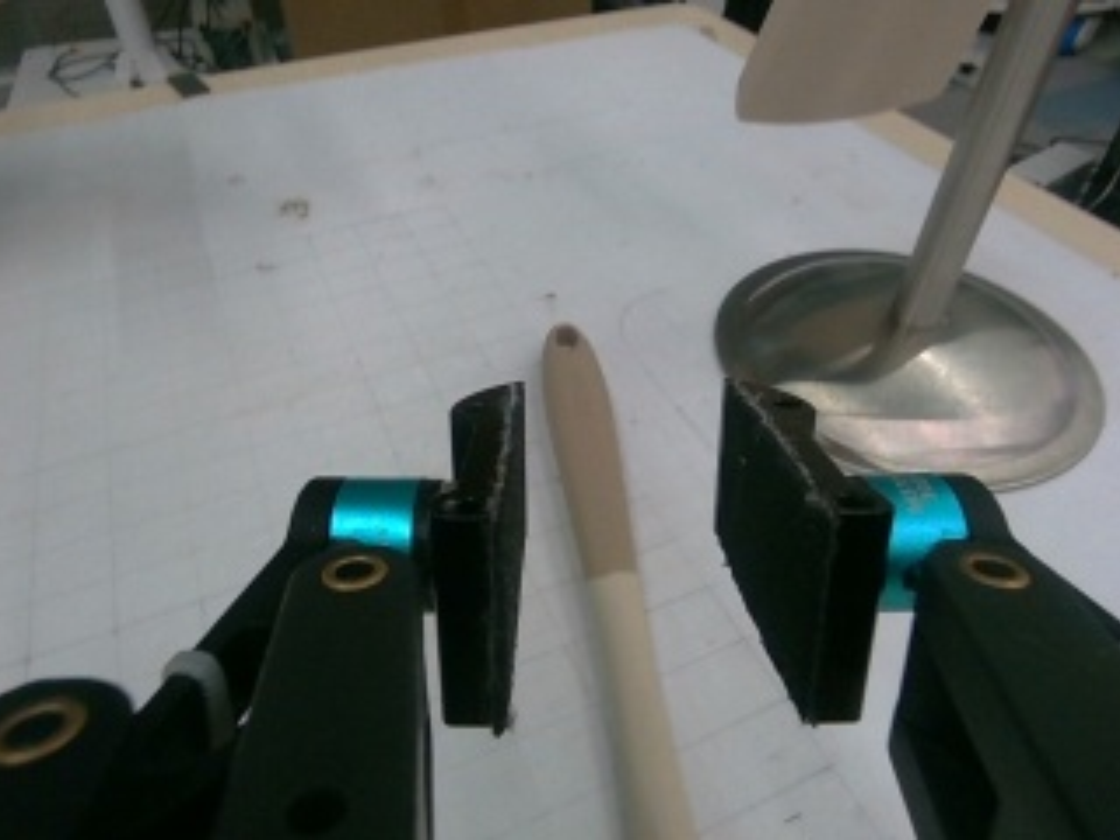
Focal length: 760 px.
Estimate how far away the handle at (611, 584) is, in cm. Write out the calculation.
True size ≈ 1.6 cm
Edge pixels: (588, 589), (643, 579)
Size in the image = √((643 − 588)² + (589 − 579)²) = 56 px
Distance = focal length × true size / size in the image = 760 × 1.6 / 56 = 21.7 cm
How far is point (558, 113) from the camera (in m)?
0.48
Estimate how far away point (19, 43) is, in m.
2.15
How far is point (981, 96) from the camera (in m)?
0.24
